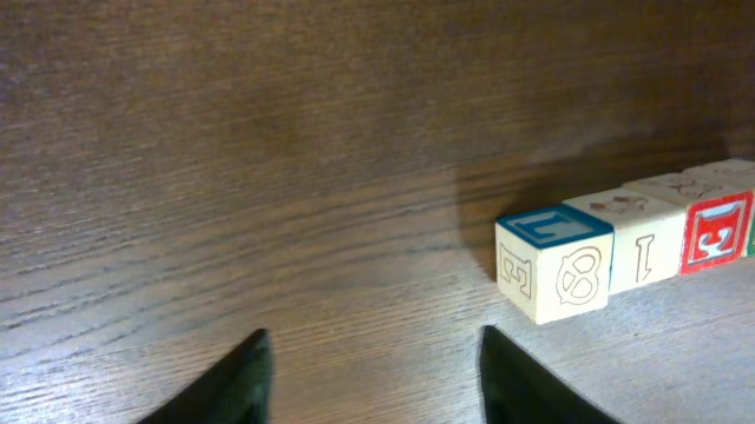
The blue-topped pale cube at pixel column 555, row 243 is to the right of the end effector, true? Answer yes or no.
yes
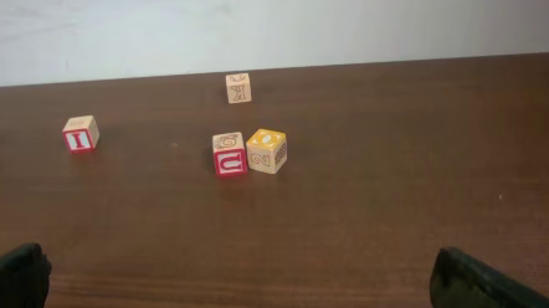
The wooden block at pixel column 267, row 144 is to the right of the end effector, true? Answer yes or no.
yes
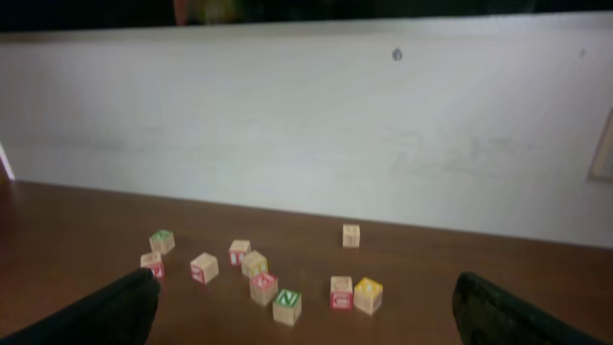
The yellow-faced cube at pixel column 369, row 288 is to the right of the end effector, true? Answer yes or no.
yes
